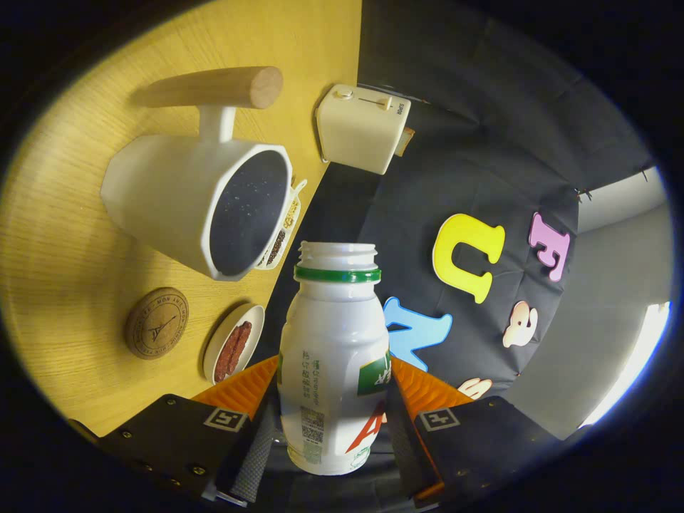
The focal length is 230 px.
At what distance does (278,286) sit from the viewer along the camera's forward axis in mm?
684

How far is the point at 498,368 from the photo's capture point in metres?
0.675

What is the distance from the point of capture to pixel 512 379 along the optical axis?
2.202 ft

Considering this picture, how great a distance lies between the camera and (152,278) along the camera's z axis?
0.510ft

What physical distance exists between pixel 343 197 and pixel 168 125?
0.614 meters

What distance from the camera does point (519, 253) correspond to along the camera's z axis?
684mm

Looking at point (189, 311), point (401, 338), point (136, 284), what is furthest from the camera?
point (401, 338)

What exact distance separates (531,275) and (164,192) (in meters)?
1.015

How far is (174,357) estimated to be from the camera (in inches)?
8.16

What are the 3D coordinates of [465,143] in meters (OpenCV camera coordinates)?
(0.463, -0.487, 0.686)

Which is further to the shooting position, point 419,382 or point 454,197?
point 454,197

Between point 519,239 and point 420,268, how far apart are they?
1.437 feet

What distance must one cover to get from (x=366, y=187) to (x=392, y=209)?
11.5 cm

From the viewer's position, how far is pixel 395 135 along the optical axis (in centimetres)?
36.4

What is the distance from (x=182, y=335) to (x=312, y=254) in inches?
9.69

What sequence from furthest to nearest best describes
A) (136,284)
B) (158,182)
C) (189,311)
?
(189,311)
(136,284)
(158,182)

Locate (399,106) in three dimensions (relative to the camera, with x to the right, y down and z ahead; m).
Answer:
(0.108, -0.316, 0.335)

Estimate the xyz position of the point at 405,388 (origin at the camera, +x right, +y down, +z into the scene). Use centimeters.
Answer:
(3.2, 7.3, 9.3)

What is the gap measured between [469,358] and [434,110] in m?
1.070

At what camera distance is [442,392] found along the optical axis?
0.086m

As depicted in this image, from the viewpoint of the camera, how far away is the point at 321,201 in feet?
2.298

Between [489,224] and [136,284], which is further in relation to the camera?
[489,224]

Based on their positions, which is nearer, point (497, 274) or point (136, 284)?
point (136, 284)
